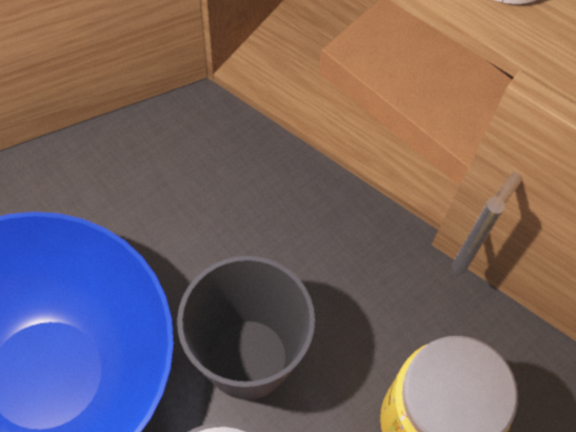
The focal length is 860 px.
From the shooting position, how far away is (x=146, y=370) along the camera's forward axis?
22.99 inches

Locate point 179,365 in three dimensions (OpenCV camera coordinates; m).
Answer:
(-0.077, 0.106, 0.615)

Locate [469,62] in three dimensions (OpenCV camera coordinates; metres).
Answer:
(0.145, -0.122, 0.680)

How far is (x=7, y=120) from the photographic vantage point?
65.1cm

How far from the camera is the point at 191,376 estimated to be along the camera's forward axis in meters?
0.612

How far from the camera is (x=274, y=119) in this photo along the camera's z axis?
2.293 feet

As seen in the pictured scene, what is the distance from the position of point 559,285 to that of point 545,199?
0.306ft

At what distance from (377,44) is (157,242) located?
23.3 cm

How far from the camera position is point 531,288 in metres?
0.610

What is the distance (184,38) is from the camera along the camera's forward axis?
0.655 metres

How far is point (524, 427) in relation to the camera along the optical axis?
0.603m

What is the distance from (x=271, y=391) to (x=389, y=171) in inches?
7.79

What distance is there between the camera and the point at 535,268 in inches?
23.00

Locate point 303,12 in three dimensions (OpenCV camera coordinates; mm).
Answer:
(14, -174, 736)

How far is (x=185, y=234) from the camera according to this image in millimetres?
657
